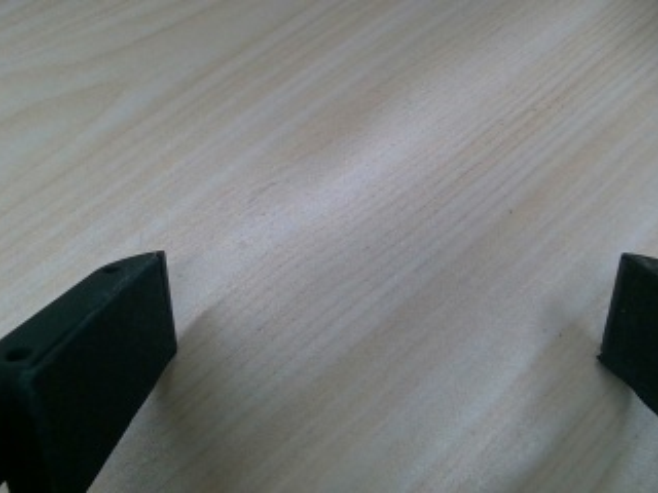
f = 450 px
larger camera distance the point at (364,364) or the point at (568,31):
the point at (568,31)
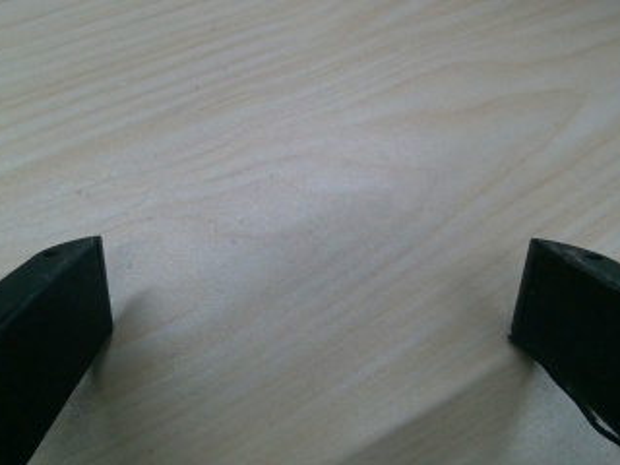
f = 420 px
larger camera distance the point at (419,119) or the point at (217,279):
the point at (419,119)
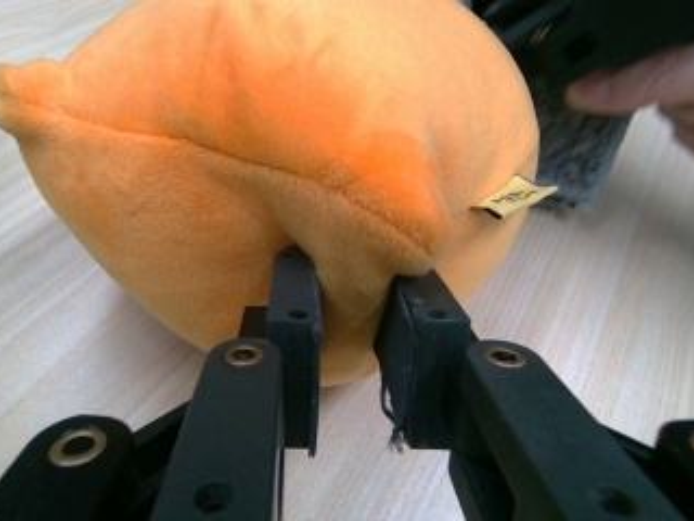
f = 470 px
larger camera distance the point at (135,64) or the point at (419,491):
the point at (419,491)
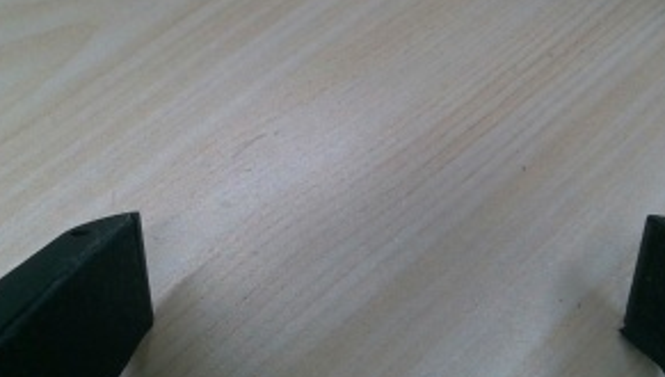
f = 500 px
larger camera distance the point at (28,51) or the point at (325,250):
the point at (28,51)
